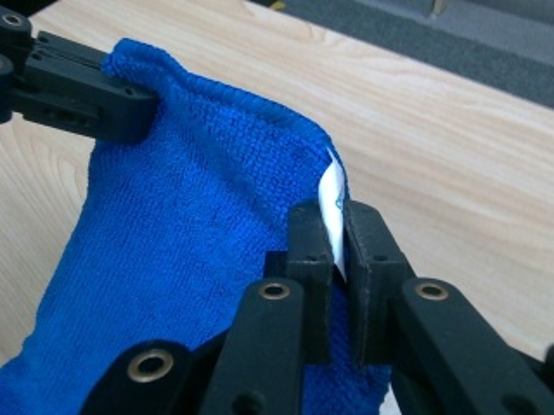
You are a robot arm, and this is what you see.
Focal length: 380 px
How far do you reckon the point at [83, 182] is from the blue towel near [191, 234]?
187 mm
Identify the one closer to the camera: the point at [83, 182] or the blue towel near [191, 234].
the blue towel near [191, 234]
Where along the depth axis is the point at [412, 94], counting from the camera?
284 mm
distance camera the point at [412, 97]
283 mm
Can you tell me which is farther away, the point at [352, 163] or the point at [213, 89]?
the point at [352, 163]
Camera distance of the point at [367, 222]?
91 mm
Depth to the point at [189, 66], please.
337 mm
